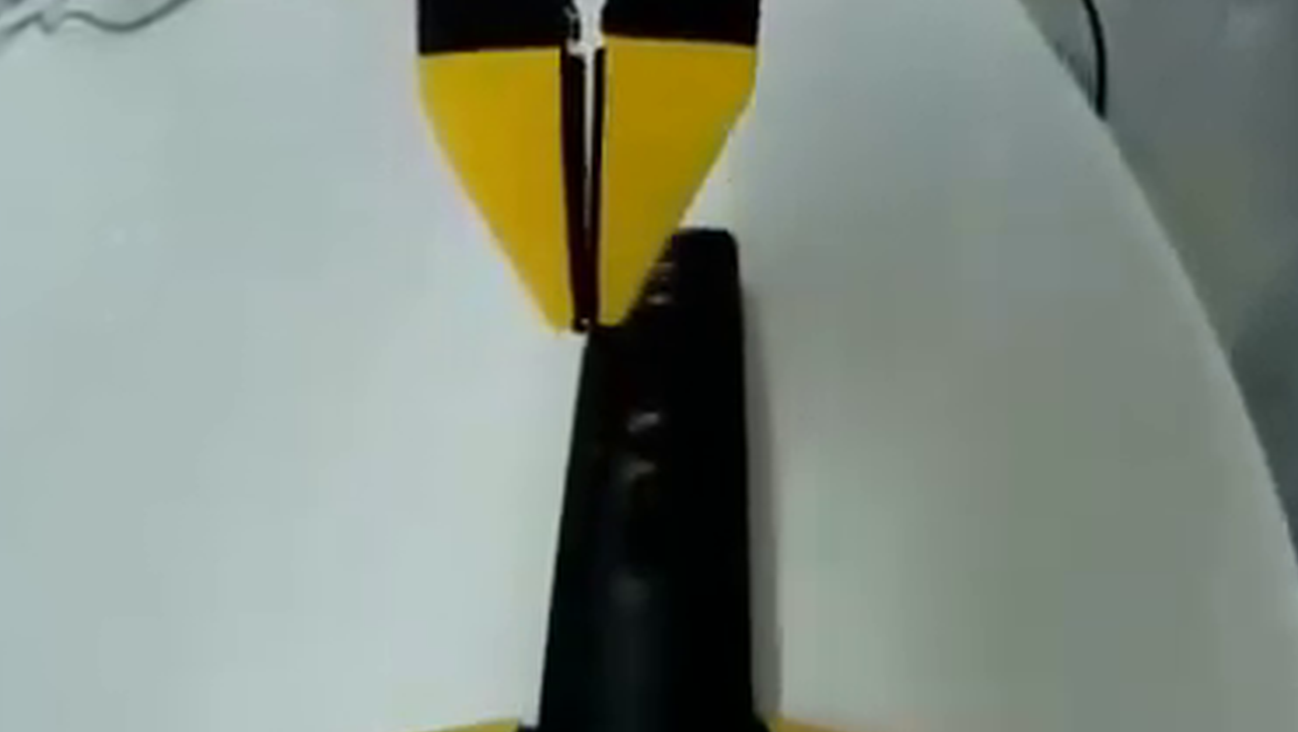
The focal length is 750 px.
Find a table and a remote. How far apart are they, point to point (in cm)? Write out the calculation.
Table: pixel (57, 502), depth ≈ 15.9 cm
Remote: pixel (645, 572), depth ≈ 13.1 cm
Difference in the image plane ≈ 17.0 cm
Depth difference = 15.9 − 13.1 = 2.8 cm
Distance = √(difference in the image plane² + depth difference²) = √(17.0² + 2.8²) = 17.2 cm
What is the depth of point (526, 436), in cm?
16.8
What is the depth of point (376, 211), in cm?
22.8
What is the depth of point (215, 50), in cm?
35.3
